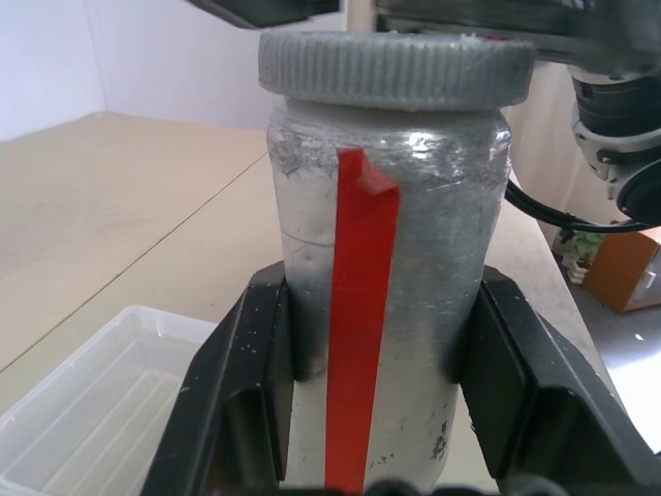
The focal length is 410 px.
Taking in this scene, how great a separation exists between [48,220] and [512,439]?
0.494 metres

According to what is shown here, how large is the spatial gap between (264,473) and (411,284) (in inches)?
1.57

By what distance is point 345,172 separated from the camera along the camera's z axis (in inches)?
2.37

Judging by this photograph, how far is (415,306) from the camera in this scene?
0.068 metres

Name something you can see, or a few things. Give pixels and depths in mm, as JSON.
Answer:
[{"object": "box", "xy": [94, 393], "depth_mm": 223}, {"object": "jar", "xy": [387, 259], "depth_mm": 64}, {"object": "lid", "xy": [392, 67], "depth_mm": 56}]

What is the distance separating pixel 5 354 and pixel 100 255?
12.4 cm

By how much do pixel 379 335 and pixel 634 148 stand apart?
241 mm

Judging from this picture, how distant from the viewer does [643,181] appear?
23.8cm

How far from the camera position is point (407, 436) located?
85 mm

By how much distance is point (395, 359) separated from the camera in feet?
0.242

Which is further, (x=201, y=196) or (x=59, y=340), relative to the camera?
(x=201, y=196)

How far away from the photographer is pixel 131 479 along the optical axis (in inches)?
7.80

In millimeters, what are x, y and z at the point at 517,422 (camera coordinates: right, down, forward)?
(29, 27, 63)

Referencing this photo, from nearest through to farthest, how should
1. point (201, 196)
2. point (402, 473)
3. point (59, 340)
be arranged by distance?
point (402, 473) → point (59, 340) → point (201, 196)

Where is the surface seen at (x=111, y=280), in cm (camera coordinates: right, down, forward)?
(-18.8, 2.7, 34.6)

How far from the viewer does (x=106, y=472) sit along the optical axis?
204 millimetres

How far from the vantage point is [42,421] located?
197 millimetres

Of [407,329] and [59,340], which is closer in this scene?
[407,329]
